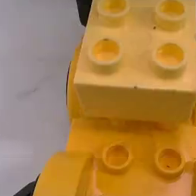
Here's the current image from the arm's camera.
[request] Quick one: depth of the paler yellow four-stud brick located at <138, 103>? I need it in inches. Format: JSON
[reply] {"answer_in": 3.2}
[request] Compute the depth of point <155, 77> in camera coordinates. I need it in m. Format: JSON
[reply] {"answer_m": 0.076}
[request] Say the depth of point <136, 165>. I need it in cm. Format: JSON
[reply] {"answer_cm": 9.1}
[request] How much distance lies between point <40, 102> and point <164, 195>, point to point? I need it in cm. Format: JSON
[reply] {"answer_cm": 7.3}
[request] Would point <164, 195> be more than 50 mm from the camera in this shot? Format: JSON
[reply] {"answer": true}
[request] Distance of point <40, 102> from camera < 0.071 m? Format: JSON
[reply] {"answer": false}
